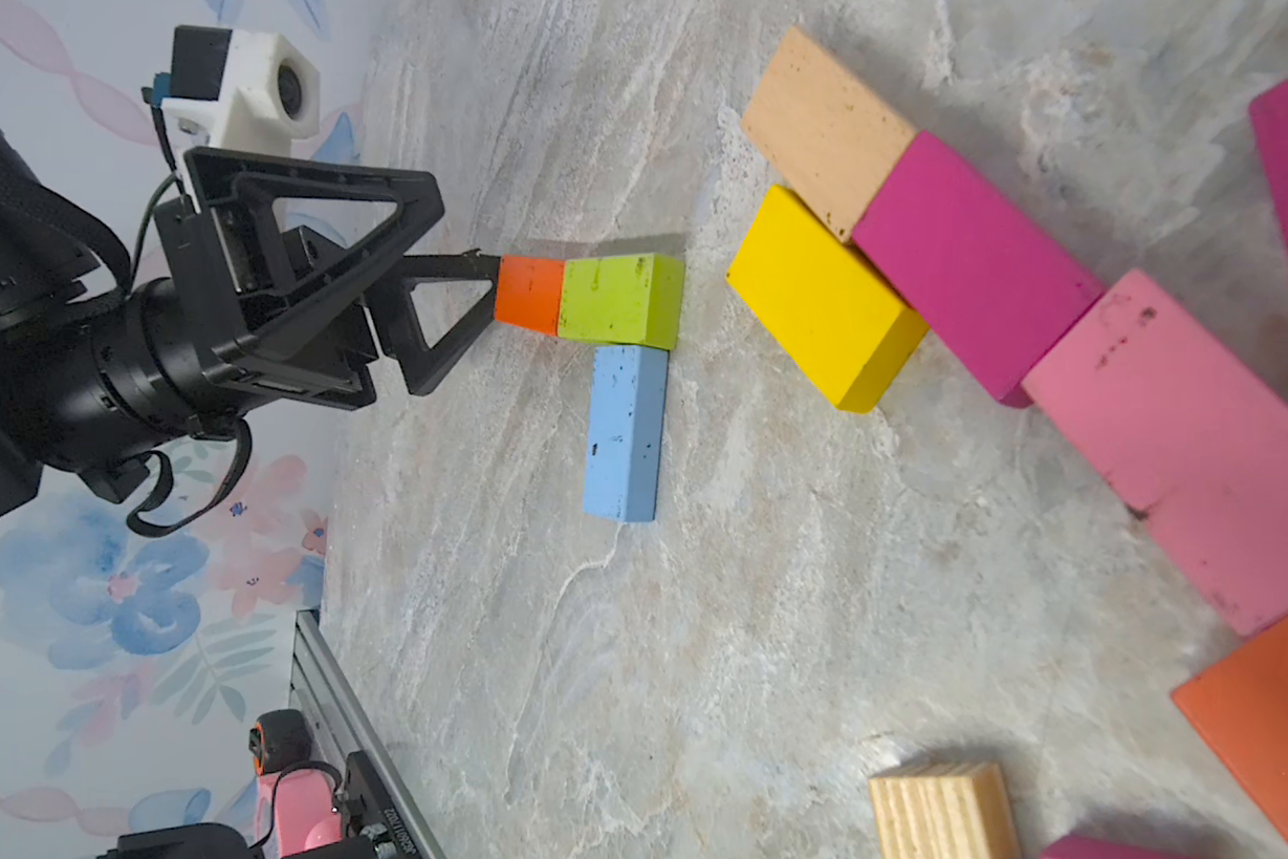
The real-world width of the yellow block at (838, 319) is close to 3.2 centimetres.
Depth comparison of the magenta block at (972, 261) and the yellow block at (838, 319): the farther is the yellow block.
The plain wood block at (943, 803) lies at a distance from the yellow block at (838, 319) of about 11.6 centimetres.
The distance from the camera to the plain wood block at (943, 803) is 16.5 centimetres.
